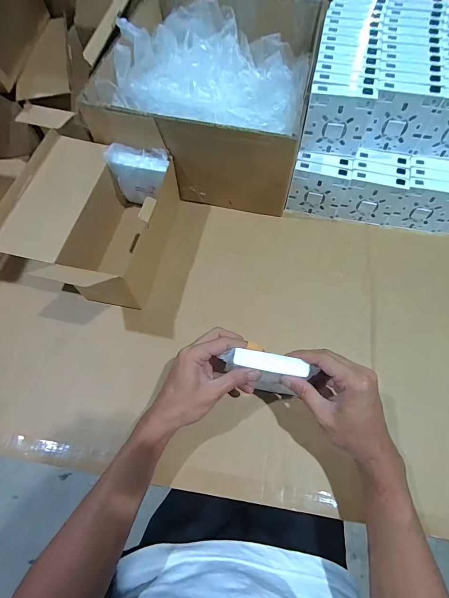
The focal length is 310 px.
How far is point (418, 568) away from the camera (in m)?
0.269

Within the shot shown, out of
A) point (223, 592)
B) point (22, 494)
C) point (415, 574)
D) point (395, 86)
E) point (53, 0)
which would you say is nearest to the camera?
point (415, 574)

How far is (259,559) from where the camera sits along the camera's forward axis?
36.7cm

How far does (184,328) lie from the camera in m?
0.458

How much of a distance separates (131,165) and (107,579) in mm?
508

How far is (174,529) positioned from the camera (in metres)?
0.426

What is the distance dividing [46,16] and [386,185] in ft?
2.283

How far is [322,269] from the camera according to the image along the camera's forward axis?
50.5 cm

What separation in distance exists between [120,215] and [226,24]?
0.381m

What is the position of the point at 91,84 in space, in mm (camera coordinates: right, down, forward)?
(-188, -302, 472)

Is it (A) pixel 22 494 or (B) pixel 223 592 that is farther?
(A) pixel 22 494

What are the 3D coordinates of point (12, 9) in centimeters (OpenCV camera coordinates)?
(-31.0, -42.1, 50.1)

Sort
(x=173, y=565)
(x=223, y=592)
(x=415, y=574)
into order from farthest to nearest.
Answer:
(x=173, y=565) > (x=223, y=592) > (x=415, y=574)

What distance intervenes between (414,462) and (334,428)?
160 millimetres

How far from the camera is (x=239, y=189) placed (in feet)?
1.721

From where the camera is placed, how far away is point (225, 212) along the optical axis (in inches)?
21.82

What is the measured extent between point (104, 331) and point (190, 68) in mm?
456

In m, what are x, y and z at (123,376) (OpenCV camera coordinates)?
(-0.138, 0.107, 0.422)

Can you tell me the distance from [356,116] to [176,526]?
2.065 feet

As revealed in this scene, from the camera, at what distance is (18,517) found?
979 millimetres

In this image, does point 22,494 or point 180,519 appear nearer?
point 180,519

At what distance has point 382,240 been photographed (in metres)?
0.526
